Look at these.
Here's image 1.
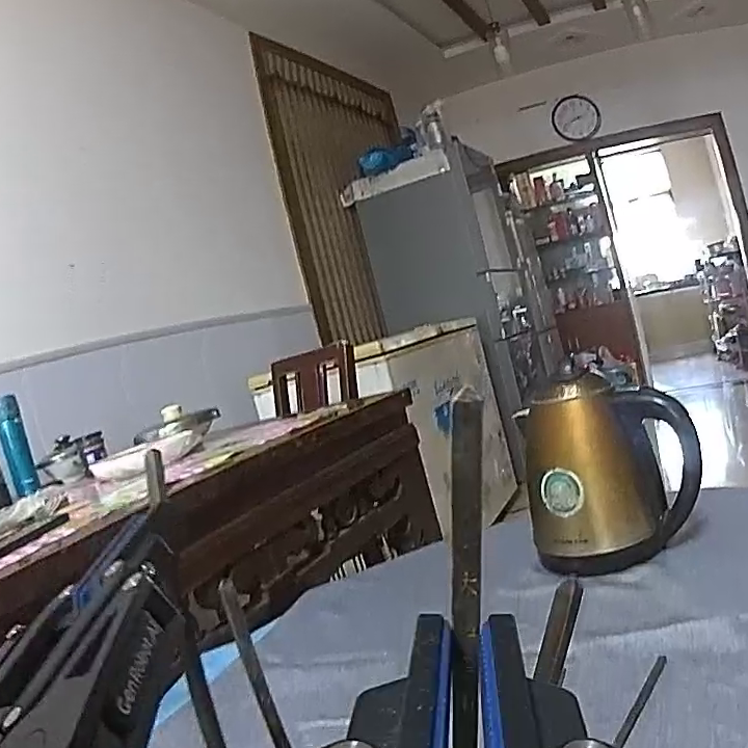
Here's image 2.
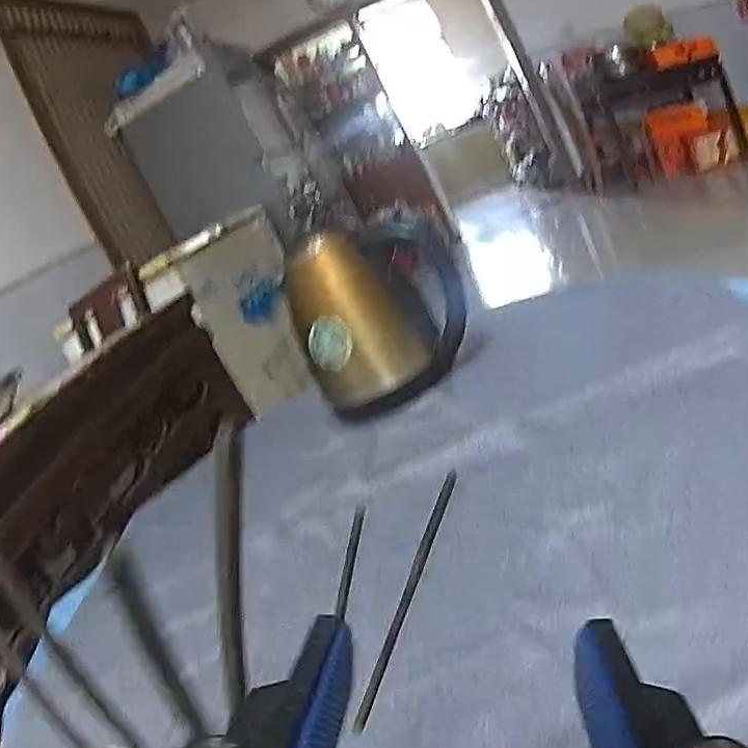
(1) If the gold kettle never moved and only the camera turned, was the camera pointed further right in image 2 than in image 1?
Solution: yes
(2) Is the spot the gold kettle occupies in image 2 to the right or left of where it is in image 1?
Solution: left
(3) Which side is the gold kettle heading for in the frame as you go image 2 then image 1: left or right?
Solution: right
